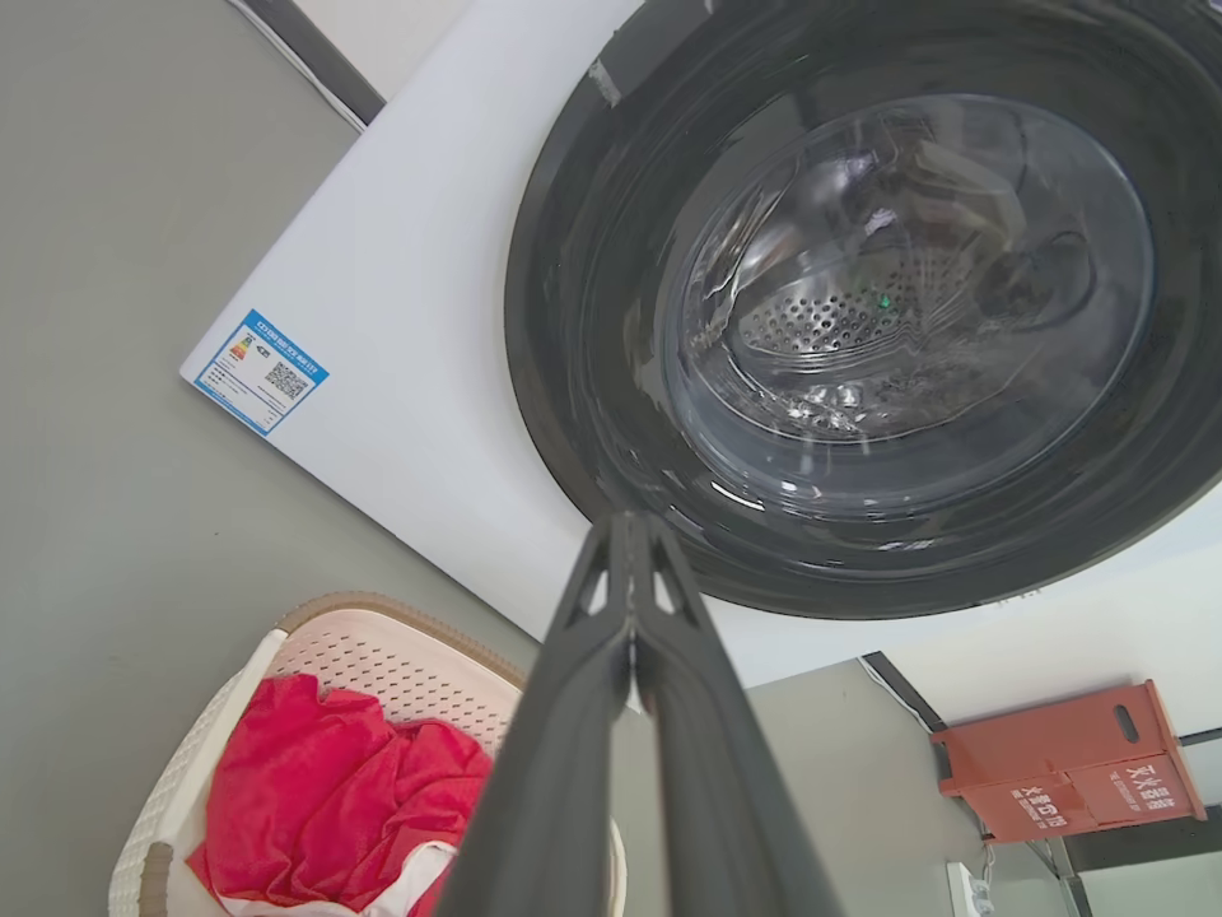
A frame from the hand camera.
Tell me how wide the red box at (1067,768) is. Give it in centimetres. I'd say 43 cm.
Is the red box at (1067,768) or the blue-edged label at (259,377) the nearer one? The blue-edged label is nearer the lens.
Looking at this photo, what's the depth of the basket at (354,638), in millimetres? About 447 mm from the camera.
